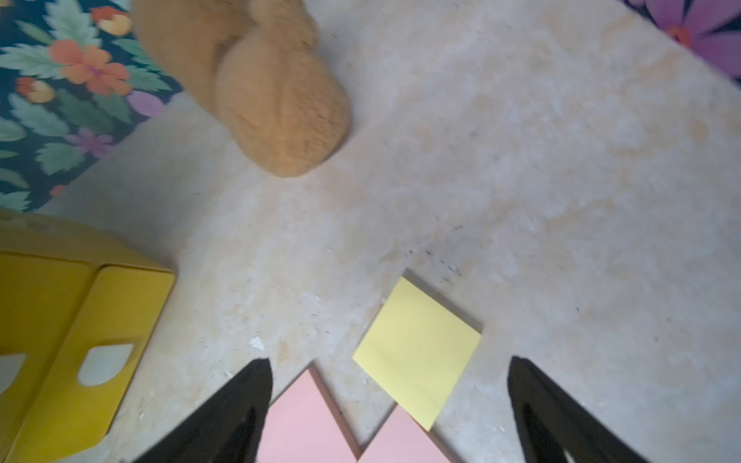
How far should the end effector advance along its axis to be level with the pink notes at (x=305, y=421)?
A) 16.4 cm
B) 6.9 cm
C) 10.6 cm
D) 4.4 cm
B
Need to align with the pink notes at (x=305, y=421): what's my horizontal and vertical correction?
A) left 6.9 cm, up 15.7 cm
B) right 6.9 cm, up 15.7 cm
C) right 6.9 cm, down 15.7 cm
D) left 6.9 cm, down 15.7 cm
D
